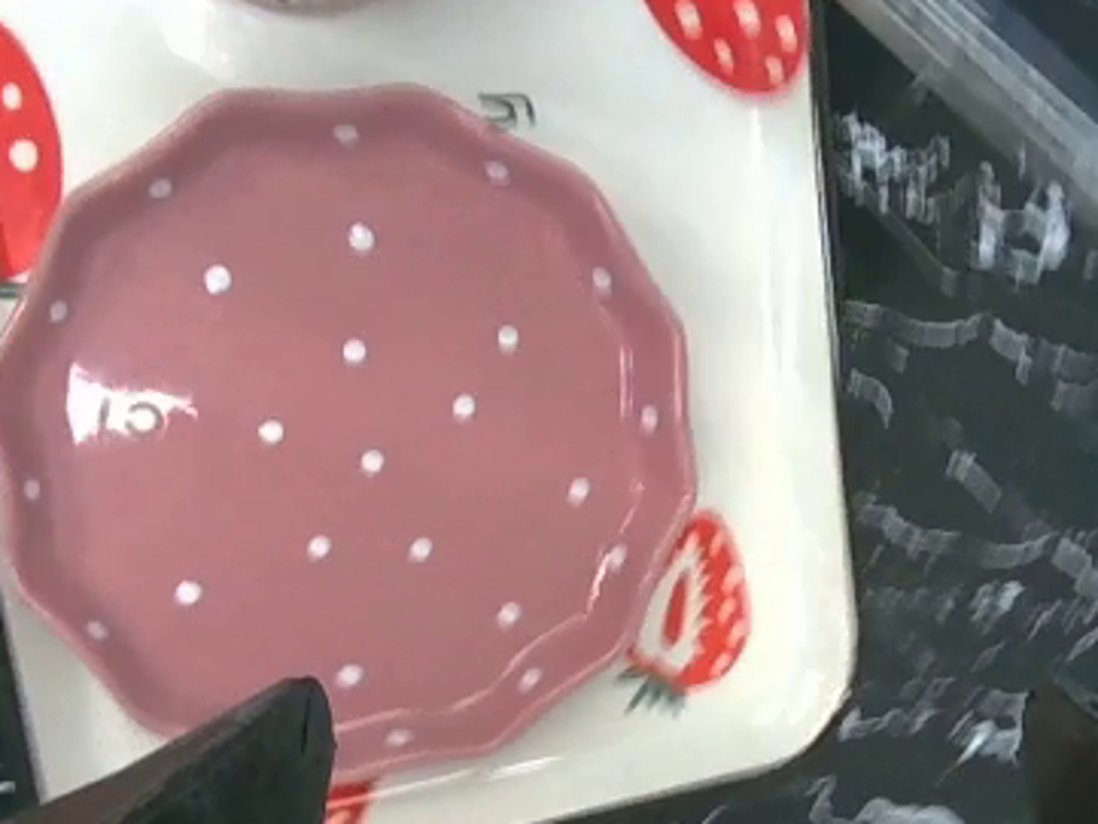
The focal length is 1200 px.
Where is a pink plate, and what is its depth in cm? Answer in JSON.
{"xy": [339, 372], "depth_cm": 34.3}
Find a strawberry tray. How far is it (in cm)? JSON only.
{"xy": [561, 13], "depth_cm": 36.1}
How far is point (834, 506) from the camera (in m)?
0.408
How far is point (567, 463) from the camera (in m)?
0.372
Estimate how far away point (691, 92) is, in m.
0.378
